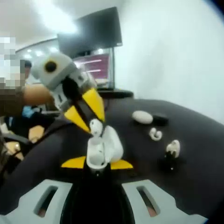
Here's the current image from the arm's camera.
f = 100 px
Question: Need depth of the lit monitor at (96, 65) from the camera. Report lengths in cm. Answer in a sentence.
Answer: From where the picture was taken, the lit monitor at (96, 65) is about 70.4cm away.

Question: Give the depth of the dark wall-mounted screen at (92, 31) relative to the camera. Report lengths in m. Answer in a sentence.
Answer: Relative to the camera, the dark wall-mounted screen at (92, 31) sits at a depth of 0.565m.

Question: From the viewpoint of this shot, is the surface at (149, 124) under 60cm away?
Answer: Yep

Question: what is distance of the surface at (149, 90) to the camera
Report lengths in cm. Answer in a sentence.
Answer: The camera sees the surface at (149, 90) at a depth of 98.6cm.

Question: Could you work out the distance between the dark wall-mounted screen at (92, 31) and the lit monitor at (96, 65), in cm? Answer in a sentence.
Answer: The 3D distance between the dark wall-mounted screen at (92, 31) and the lit monitor at (96, 65) comes to 28.8cm.

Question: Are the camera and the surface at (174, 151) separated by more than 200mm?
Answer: Nope

